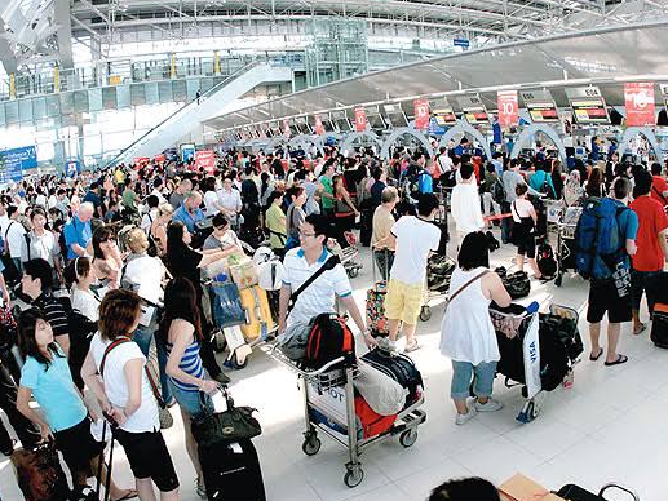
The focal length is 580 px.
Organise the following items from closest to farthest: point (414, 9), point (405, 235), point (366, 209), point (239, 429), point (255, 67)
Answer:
point (239, 429) < point (405, 235) < point (366, 209) < point (255, 67) < point (414, 9)

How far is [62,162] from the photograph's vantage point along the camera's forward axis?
36417mm

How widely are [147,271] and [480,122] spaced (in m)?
12.4

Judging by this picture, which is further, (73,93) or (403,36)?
(403,36)

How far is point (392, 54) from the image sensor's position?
117 feet

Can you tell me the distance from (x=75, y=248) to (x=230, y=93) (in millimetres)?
27230

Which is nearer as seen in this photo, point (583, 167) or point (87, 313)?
point (87, 313)

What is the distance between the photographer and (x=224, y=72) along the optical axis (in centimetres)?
3724

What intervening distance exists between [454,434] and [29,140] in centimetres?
3890

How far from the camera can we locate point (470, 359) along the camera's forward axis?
4547mm

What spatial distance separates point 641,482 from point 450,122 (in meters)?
14.3

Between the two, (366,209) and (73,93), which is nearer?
(366,209)

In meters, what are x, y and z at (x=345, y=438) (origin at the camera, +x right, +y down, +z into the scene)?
(0.08, 1.34, 4.13)

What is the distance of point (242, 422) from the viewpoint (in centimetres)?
369

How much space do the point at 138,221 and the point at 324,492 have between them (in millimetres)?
8039

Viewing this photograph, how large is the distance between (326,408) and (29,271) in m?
2.82

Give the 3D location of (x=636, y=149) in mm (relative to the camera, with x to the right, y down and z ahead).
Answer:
(11826, -3967, 22373)

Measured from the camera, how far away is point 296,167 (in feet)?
44.7

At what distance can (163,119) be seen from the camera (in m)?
36.0

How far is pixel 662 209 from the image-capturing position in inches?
231

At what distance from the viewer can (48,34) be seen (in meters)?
32.4

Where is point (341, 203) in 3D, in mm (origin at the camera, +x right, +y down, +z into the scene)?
(139, -836, 10222)

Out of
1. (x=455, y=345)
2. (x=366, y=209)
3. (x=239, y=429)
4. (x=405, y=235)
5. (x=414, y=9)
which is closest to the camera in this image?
(x=239, y=429)
